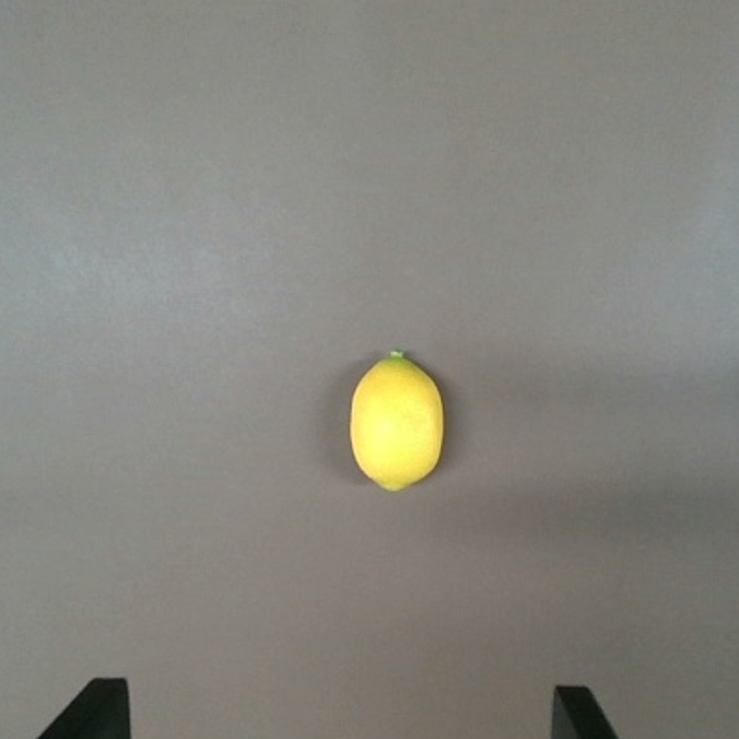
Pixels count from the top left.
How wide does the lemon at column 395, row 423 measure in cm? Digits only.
6.1
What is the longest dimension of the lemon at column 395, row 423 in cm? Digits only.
9.2
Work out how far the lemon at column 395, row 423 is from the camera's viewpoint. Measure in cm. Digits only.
46.0
